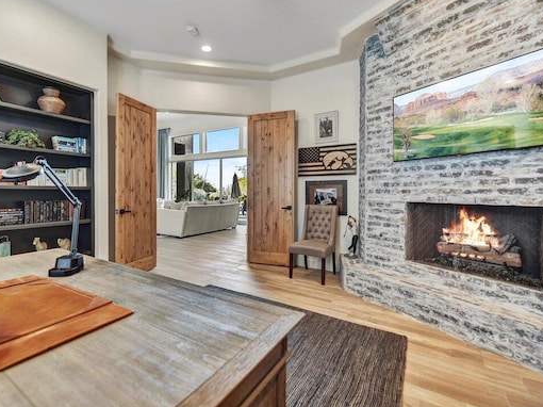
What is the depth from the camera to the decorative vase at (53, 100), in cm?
306.8
